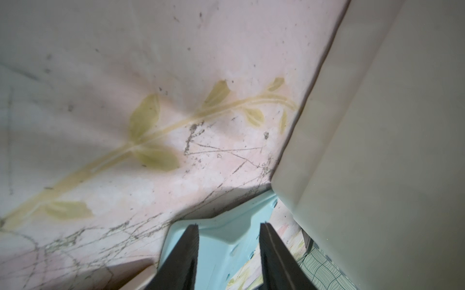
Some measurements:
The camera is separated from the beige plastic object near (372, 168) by 117 millimetres.
